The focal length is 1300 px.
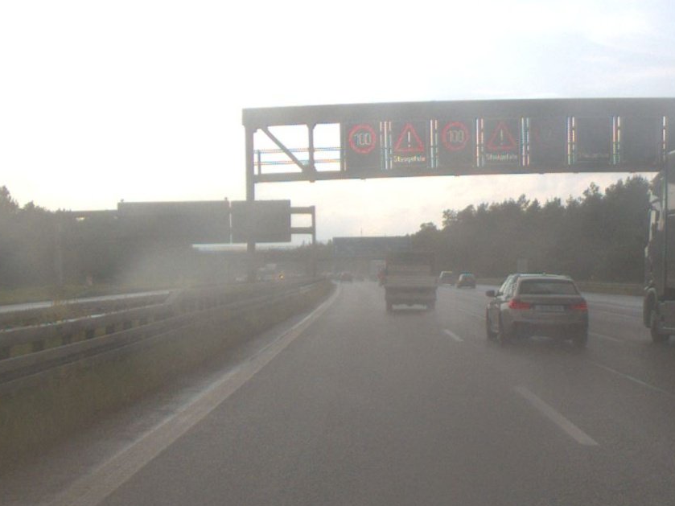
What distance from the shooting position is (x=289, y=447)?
11.3m

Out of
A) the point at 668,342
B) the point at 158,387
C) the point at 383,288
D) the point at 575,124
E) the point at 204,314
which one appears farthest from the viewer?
the point at 575,124

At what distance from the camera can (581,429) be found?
12.6m

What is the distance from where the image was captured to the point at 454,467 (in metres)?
10.1

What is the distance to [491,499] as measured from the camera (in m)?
8.57

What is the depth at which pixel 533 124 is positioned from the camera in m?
53.1

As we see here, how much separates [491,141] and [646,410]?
39517 millimetres

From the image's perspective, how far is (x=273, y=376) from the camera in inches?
737

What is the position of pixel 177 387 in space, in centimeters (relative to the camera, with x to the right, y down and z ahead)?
(-210, 169, 1724)

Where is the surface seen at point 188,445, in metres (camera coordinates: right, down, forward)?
(-1.29, 1.59, 11.32)

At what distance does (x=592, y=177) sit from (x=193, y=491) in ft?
151

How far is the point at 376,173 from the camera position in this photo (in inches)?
2101

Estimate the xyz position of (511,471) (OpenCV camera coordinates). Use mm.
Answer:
(1327, 1592, 9843)

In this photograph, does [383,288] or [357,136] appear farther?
[357,136]

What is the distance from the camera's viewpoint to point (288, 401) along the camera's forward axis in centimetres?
1536

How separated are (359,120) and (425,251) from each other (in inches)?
231

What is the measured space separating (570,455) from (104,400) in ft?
18.1

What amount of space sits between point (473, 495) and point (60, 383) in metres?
6.70

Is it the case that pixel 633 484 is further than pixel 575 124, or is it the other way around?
pixel 575 124

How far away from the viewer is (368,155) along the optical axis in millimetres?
53351

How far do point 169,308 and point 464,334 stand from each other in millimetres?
6104

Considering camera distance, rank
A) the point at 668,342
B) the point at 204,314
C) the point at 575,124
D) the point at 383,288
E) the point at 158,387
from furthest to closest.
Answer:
the point at 575,124
the point at 383,288
the point at 204,314
the point at 668,342
the point at 158,387
